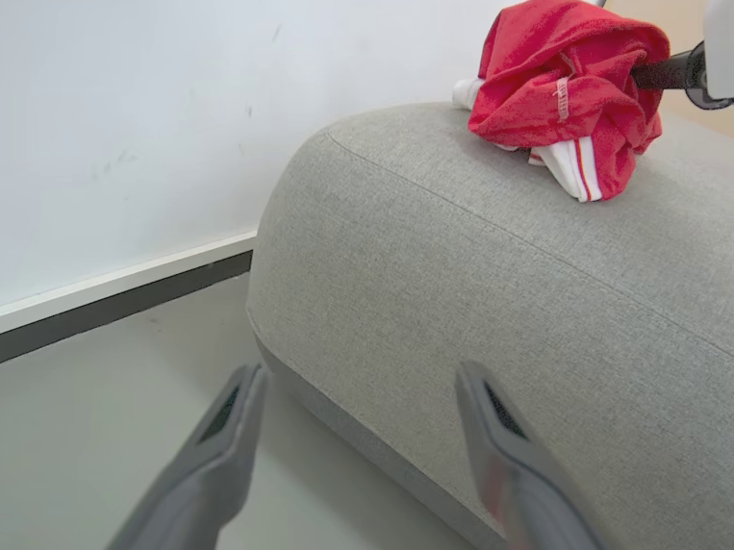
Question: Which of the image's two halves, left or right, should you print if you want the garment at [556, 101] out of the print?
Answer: left

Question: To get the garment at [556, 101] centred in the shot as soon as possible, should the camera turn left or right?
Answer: right

